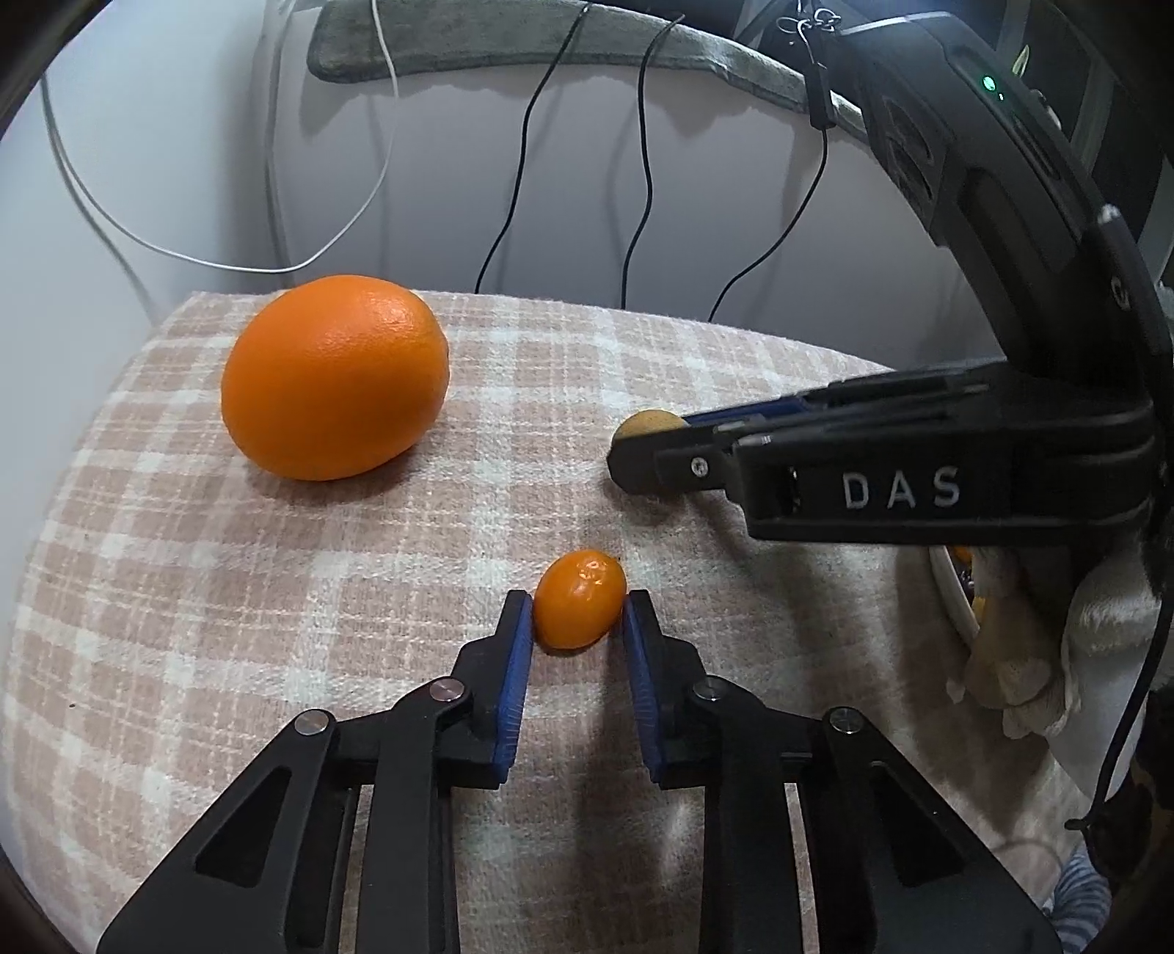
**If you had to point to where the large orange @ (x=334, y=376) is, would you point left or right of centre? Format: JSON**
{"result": "left"}

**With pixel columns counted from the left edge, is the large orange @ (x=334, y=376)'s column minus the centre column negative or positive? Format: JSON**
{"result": "negative"}

